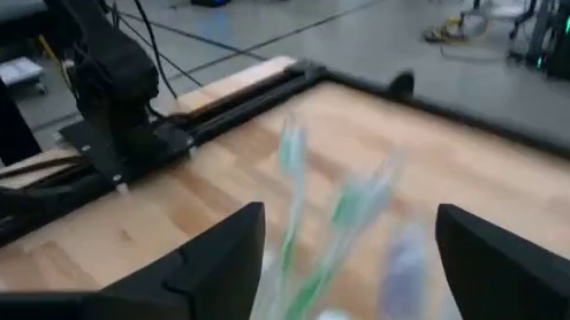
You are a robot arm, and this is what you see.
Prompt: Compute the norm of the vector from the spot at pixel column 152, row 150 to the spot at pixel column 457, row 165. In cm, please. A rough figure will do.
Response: The spot at pixel column 457, row 165 lies at a distance from the spot at pixel column 152, row 150 of about 41 centimetres.

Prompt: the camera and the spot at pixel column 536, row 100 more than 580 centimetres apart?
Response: nope

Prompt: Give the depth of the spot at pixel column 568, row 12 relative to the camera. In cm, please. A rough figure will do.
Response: Along the camera's viewing axis, the spot at pixel column 568, row 12 is 236 centimetres out.

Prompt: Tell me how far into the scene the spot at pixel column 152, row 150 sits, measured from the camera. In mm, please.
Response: The camera sees the spot at pixel column 152, row 150 at a depth of 531 millimetres.

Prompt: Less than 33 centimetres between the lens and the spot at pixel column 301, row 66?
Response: nope

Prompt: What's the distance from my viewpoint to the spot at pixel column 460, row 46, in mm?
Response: Seen from the camera, the spot at pixel column 460, row 46 lies at a depth of 3154 millimetres.

